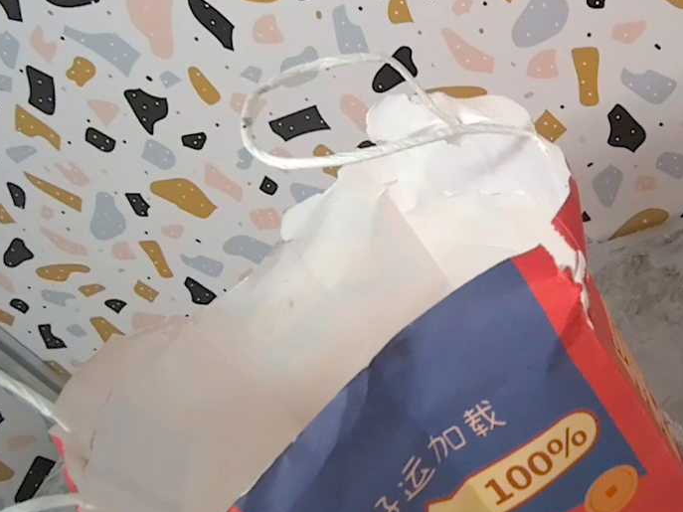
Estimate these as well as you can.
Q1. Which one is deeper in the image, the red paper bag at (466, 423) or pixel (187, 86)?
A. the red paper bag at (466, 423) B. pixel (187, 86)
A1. B

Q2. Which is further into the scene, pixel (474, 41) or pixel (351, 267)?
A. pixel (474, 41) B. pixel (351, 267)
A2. A

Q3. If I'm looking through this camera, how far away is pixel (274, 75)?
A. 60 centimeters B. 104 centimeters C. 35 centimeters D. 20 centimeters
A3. A

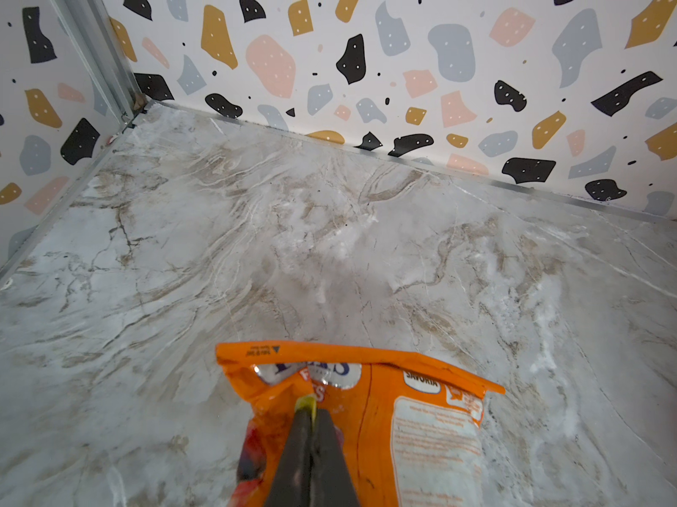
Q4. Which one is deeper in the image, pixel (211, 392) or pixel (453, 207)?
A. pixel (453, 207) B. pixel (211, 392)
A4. A

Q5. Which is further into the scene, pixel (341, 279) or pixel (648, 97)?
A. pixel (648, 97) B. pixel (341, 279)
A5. A

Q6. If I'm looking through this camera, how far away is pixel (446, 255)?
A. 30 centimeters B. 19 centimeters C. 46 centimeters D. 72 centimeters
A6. A

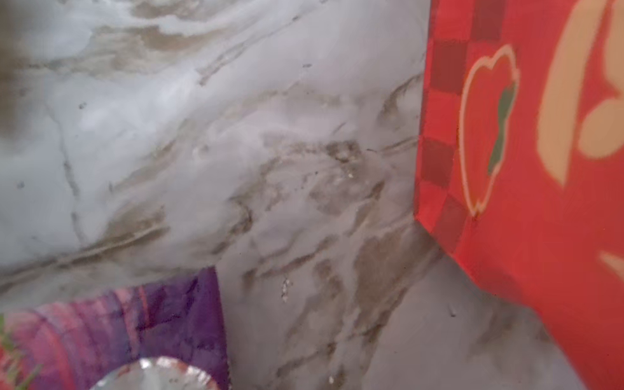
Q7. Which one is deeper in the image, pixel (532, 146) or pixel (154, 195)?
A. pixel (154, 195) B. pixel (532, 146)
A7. A

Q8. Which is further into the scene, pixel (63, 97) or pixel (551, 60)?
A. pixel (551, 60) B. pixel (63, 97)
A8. B

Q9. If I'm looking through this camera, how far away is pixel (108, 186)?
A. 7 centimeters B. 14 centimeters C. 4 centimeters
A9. B

